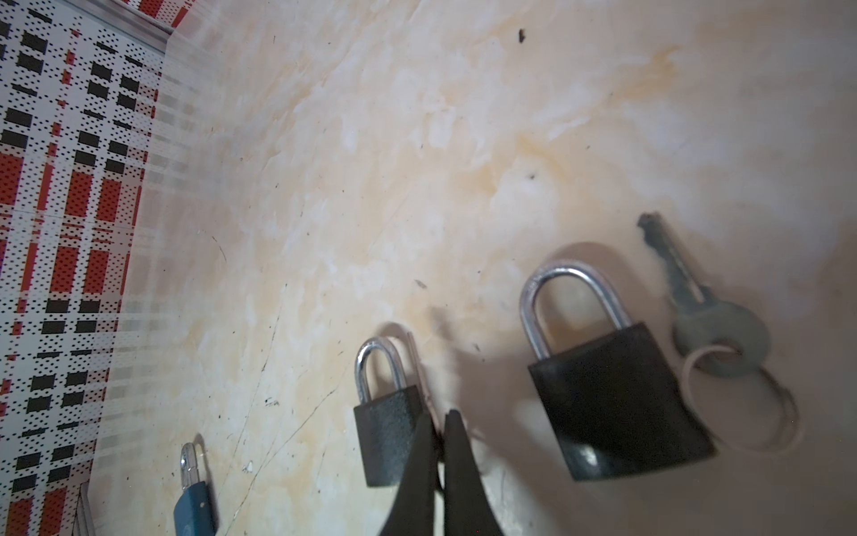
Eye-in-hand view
Looking from the camera, should the label 'the key at (712,320) is on the right of the keyed blue padlock at (192,512)' be rejected? No.
To put a marker next to the keyed blue padlock at (192,512) on the side nearest the key at (712,320), should it go on the right or left of the keyed blue padlock at (192,512) in the photo? Right.
Pulling the keyed dark padlock at (626,429) to centre it in the picture: is the trailing edge its left or right side? Right.
If the image is read out row by row starting from the top, is the keyed dark padlock at (626,429) reached after the key at (712,320)? Yes.
